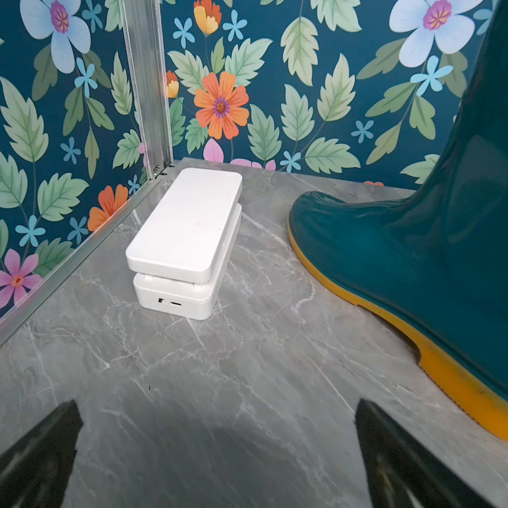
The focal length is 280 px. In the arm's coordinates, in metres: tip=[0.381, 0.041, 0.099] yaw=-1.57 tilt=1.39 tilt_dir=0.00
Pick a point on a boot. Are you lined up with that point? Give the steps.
Boot: pixel (497, 265)
Spot straight below the gripper: (222, 503)
Error right in the picture ≈ 0.148 m
Error up in the picture ≈ 0.074 m
Picture right, in the arm's axes = (cos(yaw), sin(yaw)) = (cos(-1.57), sin(-1.57)) = (0.001, -1.000)
Picture up, in the arm's axes = (-sin(yaw), cos(yaw)) = (1.000, 0.001)
Move = error right × picture right + error up × picture up = 0.148 × (0.001, -1.000) + 0.074 × (1.000, 0.001) = (0.074, -0.148) m
New position = tip + move = (0.381, 0.041) + (0.074, -0.148) = (0.455, -0.107) m
Distance to move = √(0.074² + (-0.148)²) = 0.165 m
Lined up (within 0.02 m)? 0.165 ≥ 0.02, so no
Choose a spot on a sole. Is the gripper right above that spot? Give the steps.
Sole: pixel (494, 413)
Spot straight below the gripper: (222, 503)
Error right in the picture ≈ 0.159 m
Error up in the picture ≈ 0.034 m
Picture right, in the arm's axes = (cos(yaw), sin(yaw)) = (cos(-1.57), sin(-1.57)) = (0.001, -1.000)
Picture up, in the arm's axes = (-sin(yaw), cos(yaw)) = (1.000, 0.001)
Move = error right × picture right + error up × picture up = 0.159 × (0.001, -1.000) + 0.034 × (1.000, 0.001) = (0.034, -0.159) m
New position = tip + move = (0.381, 0.041) + (0.034, -0.159) = (0.415, -0.118) m
Distance to move = √(0.034² + (-0.159)²) = 0.163 m
Lined up (within 0.02 m)? 0.163 ≥ 0.02, so no
